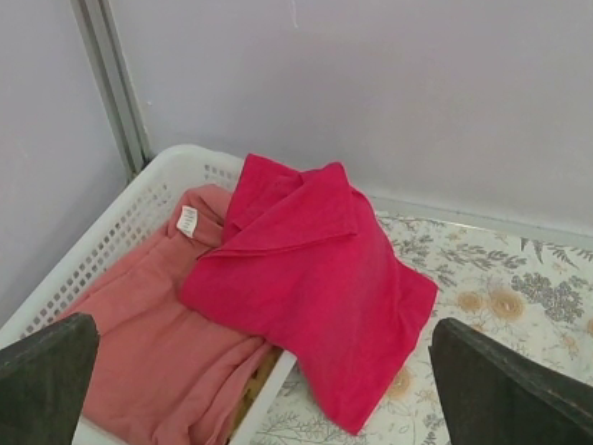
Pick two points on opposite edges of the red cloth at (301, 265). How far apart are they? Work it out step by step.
Actual size ≈ 25.5 cm
Endpoints: (230, 208), (409, 351)
Size in pixels = √((409 − 230)² + (351 − 208)²) = 229 px
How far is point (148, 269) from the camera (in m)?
0.62
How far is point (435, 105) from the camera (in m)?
0.63
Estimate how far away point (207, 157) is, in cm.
67.3
